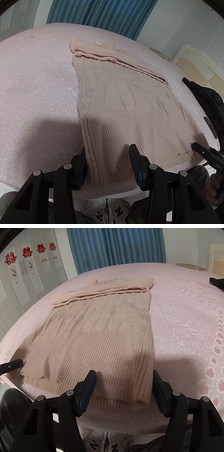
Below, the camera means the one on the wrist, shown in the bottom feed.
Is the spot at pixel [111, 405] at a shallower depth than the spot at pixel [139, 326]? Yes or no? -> Yes
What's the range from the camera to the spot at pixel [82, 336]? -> About 18.9 centimeters.
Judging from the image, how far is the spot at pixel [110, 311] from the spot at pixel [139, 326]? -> That's roughly 9.0 centimeters.
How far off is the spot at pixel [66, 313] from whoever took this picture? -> 29.2 centimeters from the camera.
